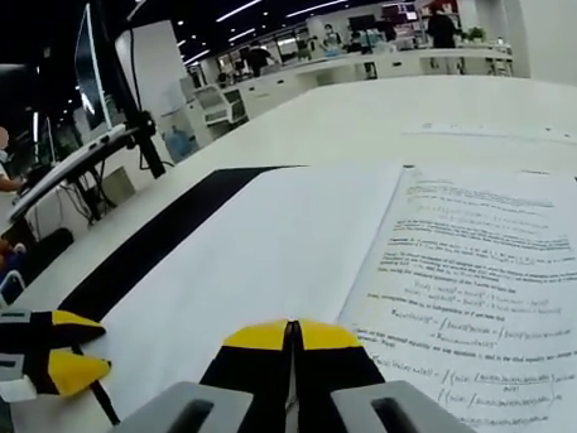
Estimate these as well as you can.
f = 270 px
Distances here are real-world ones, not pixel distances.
### Give me the direct distance from pixel (442, 119) to pixel (277, 162).
270 mm

### Where along the depth axis is pixel (419, 124), counting from the camera?
353 mm

### In terms of distance to the camera, which is greater: pixel (299, 109) or pixel (442, 119)?
pixel (299, 109)

### What is the depth value of pixel (426, 346)?
98 mm

### Which has the larger depth value, pixel (345, 388) or pixel (277, 162)?
pixel (277, 162)

### camera to pixel (360, 316) distance pls
125 mm

### What's the spatial distance between pixel (426, 346) and pixel (360, 316)?
38 mm

